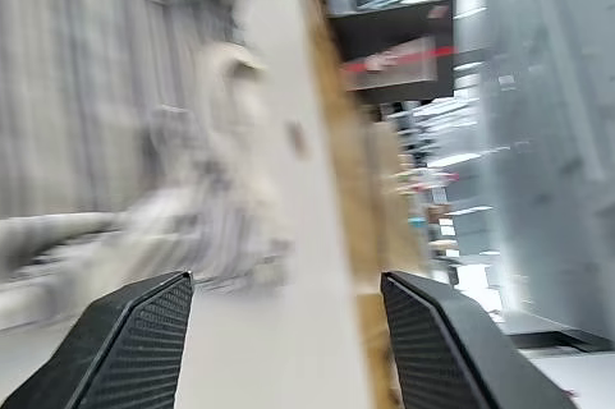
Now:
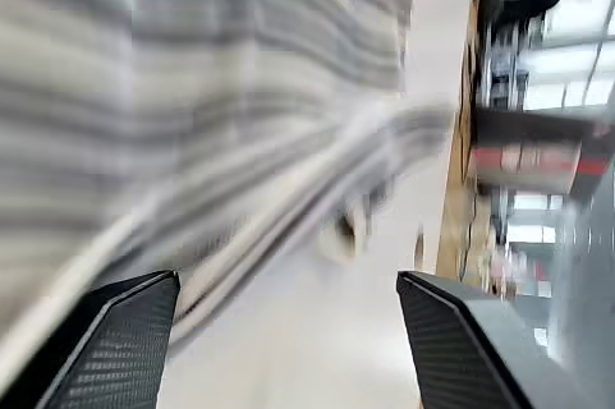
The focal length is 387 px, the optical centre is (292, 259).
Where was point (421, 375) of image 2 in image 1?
on the gripper
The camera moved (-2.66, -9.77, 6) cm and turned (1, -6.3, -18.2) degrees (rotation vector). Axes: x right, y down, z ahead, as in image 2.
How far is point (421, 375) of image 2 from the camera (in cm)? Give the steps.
Same point in image 1: it moves with the camera, so can't triangulate
Depth by eye ≈ 9.1 cm
